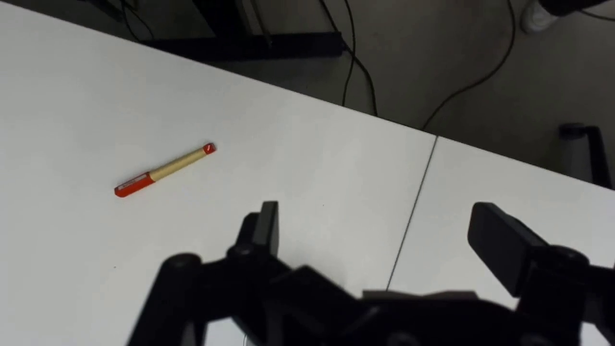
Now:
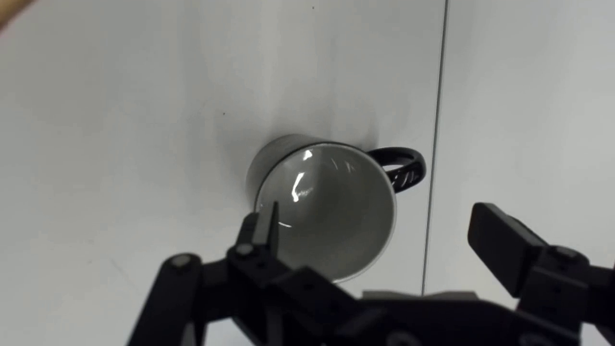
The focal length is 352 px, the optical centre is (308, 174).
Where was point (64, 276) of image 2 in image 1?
hidden
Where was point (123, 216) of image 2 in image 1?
hidden
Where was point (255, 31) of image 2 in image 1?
[287, 211]
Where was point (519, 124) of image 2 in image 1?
hidden
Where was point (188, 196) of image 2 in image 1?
hidden
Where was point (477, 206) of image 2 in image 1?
on the gripper
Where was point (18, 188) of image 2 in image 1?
[138, 262]
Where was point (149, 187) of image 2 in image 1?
hidden
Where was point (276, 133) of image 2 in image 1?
hidden
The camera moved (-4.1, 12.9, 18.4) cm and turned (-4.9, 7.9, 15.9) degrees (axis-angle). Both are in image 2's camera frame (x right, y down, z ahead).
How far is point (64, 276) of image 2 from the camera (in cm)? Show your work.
In image 1: hidden, so can't triangulate
Depth ≈ 26.2 cm
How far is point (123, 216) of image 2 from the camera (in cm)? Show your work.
In image 1: hidden, so can't triangulate
Depth ≈ 26.4 cm
